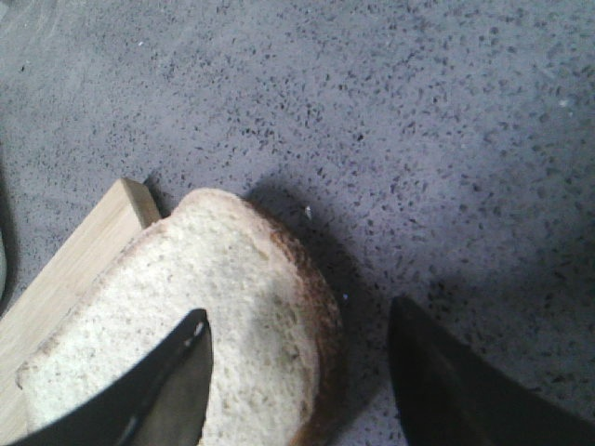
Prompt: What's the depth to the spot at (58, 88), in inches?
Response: 13.7 in

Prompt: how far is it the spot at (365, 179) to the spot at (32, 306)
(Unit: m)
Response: 0.195 m

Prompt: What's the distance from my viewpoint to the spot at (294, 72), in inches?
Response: 8.2 in

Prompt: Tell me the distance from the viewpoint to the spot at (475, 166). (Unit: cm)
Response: 14.9 cm

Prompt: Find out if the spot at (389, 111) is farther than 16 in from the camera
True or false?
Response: False

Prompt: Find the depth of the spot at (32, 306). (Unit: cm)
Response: 24.8 cm

